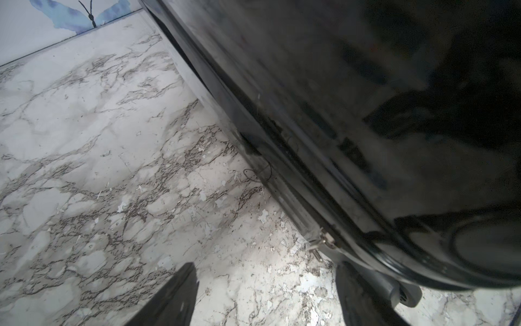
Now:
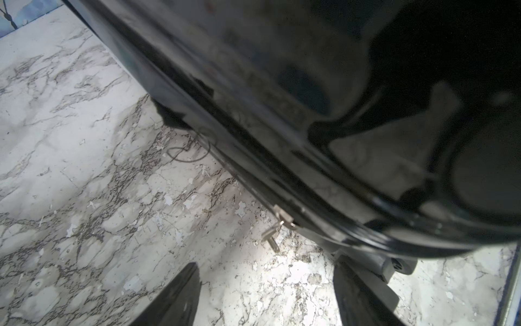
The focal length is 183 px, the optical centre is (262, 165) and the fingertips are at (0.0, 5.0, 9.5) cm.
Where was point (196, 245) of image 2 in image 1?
[221, 240]
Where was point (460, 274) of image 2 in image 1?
[459, 317]
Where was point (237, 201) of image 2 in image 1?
[261, 209]
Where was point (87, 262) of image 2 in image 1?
[131, 237]
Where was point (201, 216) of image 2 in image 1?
[229, 216]
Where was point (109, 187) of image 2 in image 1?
[156, 176]
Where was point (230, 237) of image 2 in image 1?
[251, 239]
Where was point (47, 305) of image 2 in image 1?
[95, 265]
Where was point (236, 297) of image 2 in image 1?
[249, 293]
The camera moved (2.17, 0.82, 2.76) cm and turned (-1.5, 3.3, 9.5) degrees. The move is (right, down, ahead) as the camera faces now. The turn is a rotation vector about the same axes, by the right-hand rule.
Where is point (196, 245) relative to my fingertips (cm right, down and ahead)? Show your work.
In image 1: (221, 240)
Lens distortion: small
With the camera's turn undone = (221, 240) rotated by (1.5, -3.3, -9.5) degrees = (223, 242)
Disparity in x = 223 − 196 = 27 px
Pixels from centre = 223 − 262 = -39 px
Depth = (focal length × move right − pixels from centre × move ahead) ÷ disparity = (183 × 2.17 − (-39) × 2.76) ÷ 27 = (397.11 − (-107.64)) ÷ 27 = 504.75 ÷ 27 = 18.7 cm
Right of the camera ≈ -6.7 cm
Down from the camera ≈ 7.7 cm
Offset = (right, down, depth) − fingertips = (-6.7, 7.7, 18.7) − (0.0, 5.0, 9.5) = (-6.7, 2.7, 9.2) cm
If I closed now, would that point be between the fingertips? no
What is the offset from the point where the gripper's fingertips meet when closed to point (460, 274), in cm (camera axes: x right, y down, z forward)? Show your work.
In image 1: (459, 317)
Lens distortion: small
With the camera's turn undone = (459, 317) rotated by (1.5, -3.3, -9.5) degrees = (454, 270)
Disparity in x = 454 − 460 = -6 px, too small to triangulate
Depth ≈ 19.9 cm
Right of the camera ≈ 21.7 cm
Down from the camera ≈ 11.1 cm
Offset = (right, down, depth) − fingertips = (21.7, 11.1, 19.9) − (0.0, 5.0, 9.5) = (21.7, 6.1, 10.4) cm
If I closed now, would that point be between the fingertips? no
